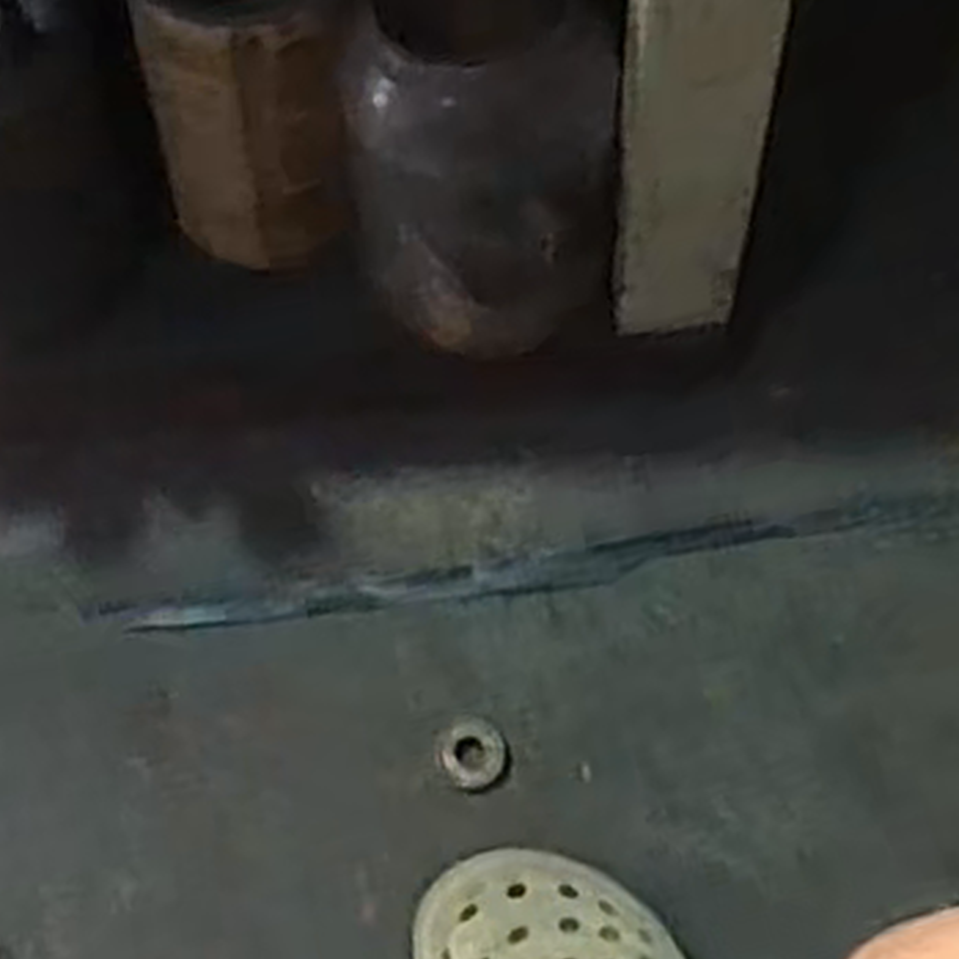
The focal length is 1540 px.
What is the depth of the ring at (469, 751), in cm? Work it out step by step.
Edge pixels: (474, 718), (474, 793)
True span ≈ 4.3 cm
Span in the image = 793 − 718 = 75 px
Depth = focal length × true span ÷ span in the image = 1540 × 4.3 ÷ 75 = 88.3 cm
